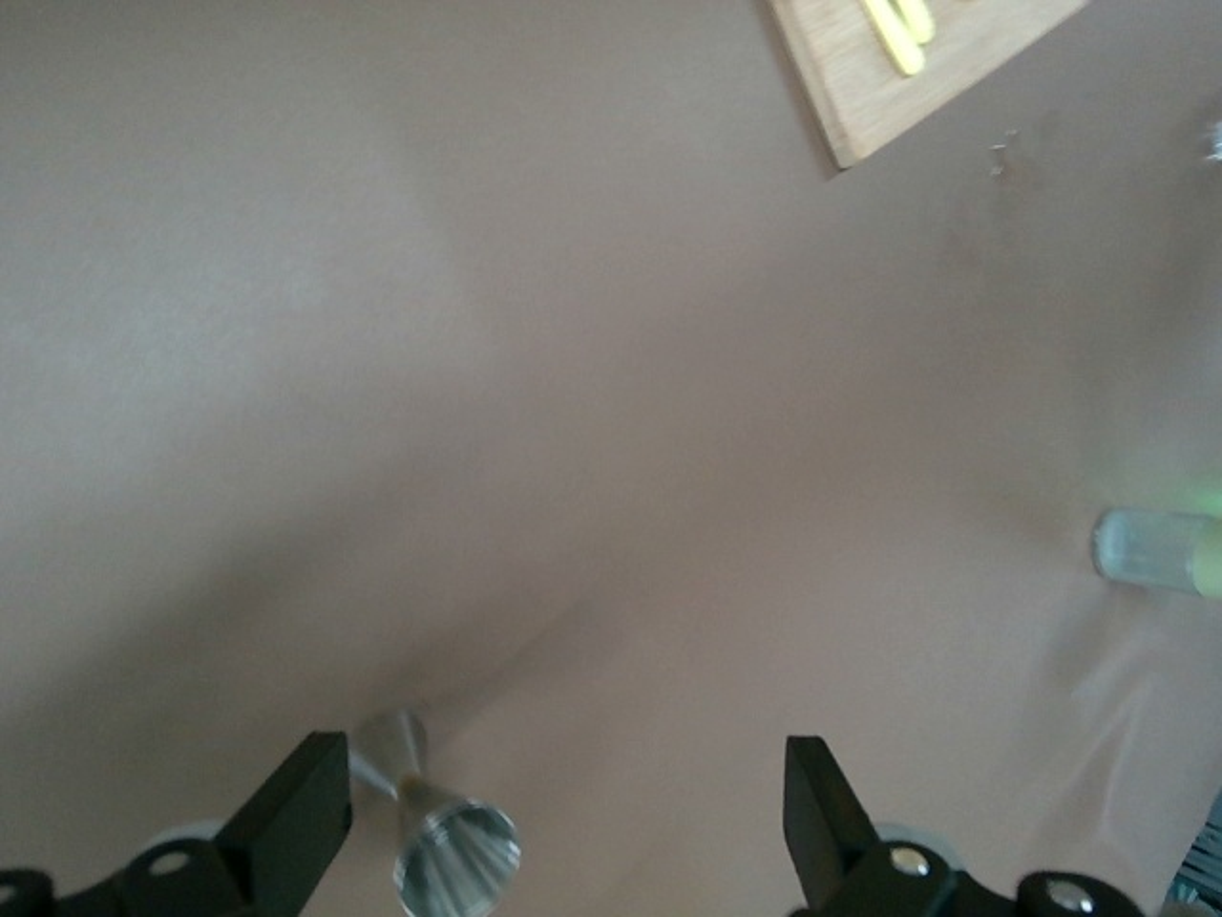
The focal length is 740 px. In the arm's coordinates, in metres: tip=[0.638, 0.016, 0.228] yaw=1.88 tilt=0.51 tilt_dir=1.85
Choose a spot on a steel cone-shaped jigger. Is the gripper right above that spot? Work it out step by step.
Steel cone-shaped jigger: at (455, 864)
Spot straight below the gripper: (366, 552)
Offset right in the picture ≈ 0.008 m
Offset up in the picture ≈ -0.107 m
Picture right, in the arm's axes = (cos(yaw), sin(yaw)) = (cos(1.88), sin(1.88)) = (-0.304, 0.953)
Picture up, in the arm's axes = (-sin(yaw), cos(yaw)) = (-0.953, -0.304)
Move = offset right · picture right + offset up · picture up = 0.008 · (-0.304, 0.953) + (-0.107) · (-0.953, -0.304) = (0.100, 0.040) m
New position = tip + move = (0.638, 0.016) + (0.100, 0.040) = (0.738, 0.056) m
Distance to move = √(0.100² + 0.040²) = 0.108 m
Lined up (within 0.02 m)? 0.108 ≥ 0.02, so no
